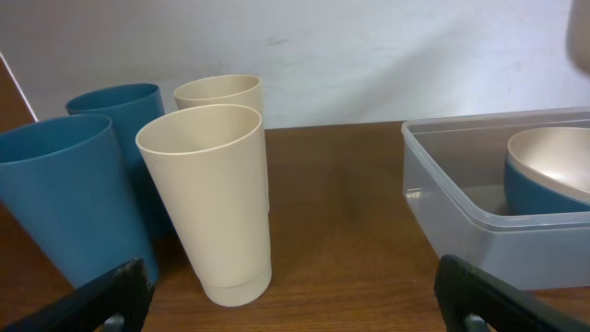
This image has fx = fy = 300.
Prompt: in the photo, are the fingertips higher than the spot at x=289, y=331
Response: yes

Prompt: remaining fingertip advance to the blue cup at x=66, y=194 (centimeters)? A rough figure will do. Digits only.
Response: 11

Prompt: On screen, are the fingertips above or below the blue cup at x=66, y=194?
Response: below

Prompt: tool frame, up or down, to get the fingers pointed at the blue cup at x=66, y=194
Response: down

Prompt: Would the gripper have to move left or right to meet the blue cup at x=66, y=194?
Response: left

